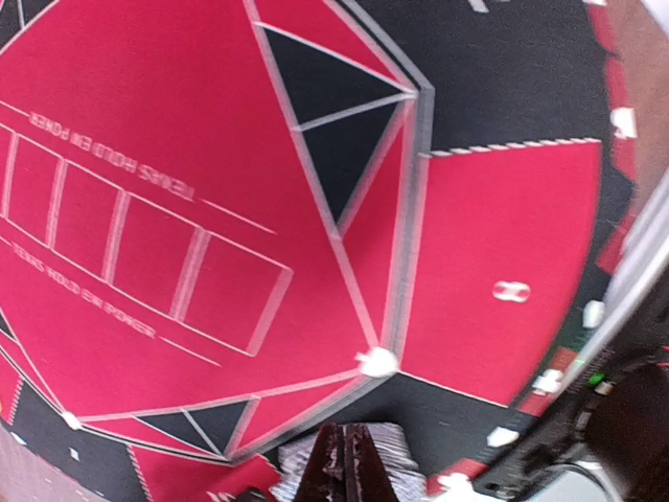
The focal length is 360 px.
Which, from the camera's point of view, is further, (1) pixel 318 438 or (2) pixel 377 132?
(2) pixel 377 132

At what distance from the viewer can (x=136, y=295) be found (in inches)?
5.41

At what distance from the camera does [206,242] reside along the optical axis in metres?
0.13

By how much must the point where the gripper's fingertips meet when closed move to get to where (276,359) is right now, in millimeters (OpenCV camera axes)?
(-29, -7, 55)

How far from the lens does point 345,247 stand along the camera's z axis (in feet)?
0.43

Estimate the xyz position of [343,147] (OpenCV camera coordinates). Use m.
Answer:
(0.001, -0.035, 0.120)

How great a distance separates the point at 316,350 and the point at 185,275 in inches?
2.46

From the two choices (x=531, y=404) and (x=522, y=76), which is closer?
(x=522, y=76)

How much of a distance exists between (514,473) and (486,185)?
17.7 cm

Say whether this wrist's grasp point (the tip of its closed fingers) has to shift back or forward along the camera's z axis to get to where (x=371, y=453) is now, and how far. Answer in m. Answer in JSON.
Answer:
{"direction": "back", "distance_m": 0.019}

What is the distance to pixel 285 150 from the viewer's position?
12.0 cm

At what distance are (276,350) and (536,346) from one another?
4.75 inches

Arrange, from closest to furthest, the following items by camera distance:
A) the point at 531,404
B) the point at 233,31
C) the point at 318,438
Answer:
1. the point at 318,438
2. the point at 233,31
3. the point at 531,404

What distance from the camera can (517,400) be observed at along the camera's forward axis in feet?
0.52

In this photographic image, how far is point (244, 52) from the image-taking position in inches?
4.26

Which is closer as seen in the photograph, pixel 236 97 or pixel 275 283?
pixel 236 97

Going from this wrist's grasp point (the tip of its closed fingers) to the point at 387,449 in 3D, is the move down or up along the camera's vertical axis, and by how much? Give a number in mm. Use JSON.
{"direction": "down", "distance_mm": 43}

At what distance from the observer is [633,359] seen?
13.8 cm

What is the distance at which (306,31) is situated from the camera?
4.19 inches

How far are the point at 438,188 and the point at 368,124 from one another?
3.4 cm

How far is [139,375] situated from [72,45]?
6.20 inches

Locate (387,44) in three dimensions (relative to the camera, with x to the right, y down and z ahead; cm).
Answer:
(1.6, -7.0, 10.8)

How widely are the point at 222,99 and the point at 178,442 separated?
17.9 centimetres

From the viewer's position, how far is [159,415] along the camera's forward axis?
0.16 metres

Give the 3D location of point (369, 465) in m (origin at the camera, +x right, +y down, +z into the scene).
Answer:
(0.007, 0.048, 0.068)

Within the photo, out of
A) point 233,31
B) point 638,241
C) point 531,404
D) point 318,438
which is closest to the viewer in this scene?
point 318,438

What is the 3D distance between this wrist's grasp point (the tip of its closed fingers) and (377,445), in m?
0.07
